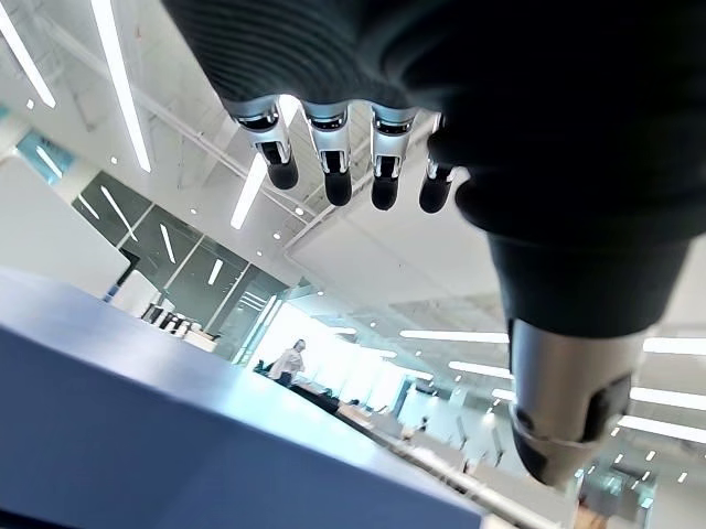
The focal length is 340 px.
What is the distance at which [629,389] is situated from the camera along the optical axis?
0.096 metres

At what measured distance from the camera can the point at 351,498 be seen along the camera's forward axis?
0.500 ft

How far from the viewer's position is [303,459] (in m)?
0.136

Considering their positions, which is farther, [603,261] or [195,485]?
[195,485]

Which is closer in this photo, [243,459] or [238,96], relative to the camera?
[238,96]

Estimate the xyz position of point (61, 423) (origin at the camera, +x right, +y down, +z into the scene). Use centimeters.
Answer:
(-7.8, 3.7, 8.9)

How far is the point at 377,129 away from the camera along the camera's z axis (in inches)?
5.85

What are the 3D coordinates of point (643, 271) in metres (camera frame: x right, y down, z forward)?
(0.056, -0.002, 0.069)

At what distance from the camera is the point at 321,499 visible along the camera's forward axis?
143 mm

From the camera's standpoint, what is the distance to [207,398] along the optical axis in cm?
13.2

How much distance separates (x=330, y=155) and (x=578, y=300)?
12.0 centimetres

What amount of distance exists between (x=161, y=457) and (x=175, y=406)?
15mm

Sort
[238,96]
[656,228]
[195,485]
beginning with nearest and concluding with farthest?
1. [656,228]
2. [238,96]
3. [195,485]

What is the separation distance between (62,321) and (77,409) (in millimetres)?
49

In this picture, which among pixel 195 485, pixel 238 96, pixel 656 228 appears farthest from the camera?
pixel 195 485

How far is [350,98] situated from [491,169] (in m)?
0.047

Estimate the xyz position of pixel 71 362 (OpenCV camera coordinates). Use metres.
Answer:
(-0.077, 0.021, 0.091)

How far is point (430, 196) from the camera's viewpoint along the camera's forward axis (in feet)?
0.556

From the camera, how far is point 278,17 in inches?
2.54

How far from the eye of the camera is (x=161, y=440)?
4.12 inches
